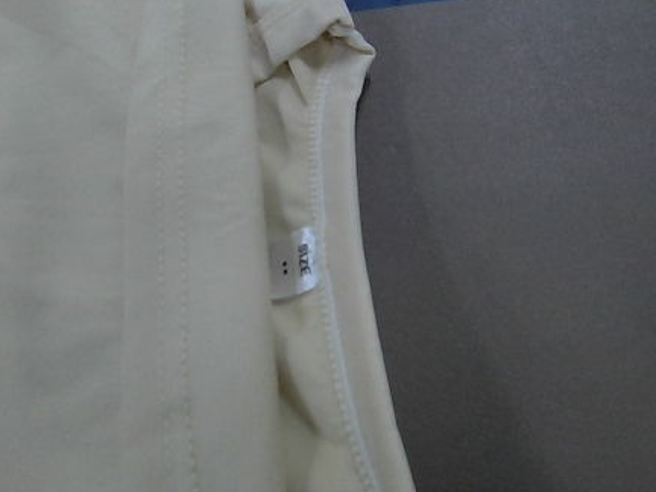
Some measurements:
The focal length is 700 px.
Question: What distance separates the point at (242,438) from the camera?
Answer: ~0.172 metres

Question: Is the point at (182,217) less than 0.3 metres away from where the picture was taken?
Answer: yes

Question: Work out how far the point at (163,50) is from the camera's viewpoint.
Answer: ~0.223 metres

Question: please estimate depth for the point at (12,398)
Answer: ~0.211 metres

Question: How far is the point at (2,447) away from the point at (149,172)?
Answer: ~0.088 metres

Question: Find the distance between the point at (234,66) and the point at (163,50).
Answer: ~0.026 metres

